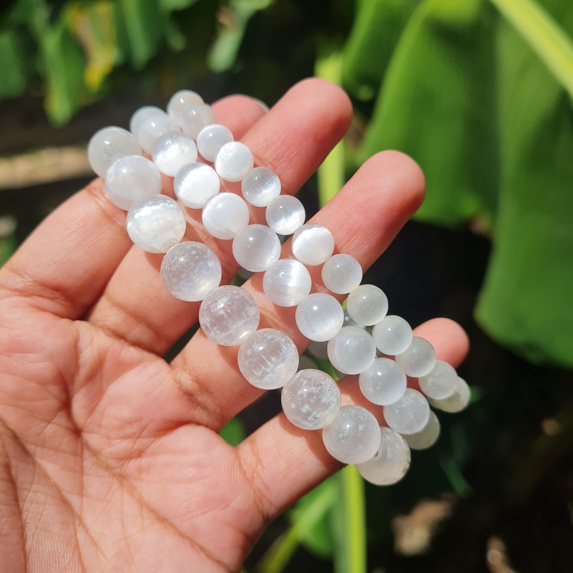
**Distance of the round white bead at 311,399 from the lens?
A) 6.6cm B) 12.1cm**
B) 12.1cm

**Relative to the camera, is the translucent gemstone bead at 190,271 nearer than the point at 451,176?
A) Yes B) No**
A) Yes

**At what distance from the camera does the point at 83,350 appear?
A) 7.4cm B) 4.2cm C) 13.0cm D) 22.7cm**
C) 13.0cm

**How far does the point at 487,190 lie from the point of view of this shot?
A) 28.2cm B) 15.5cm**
B) 15.5cm

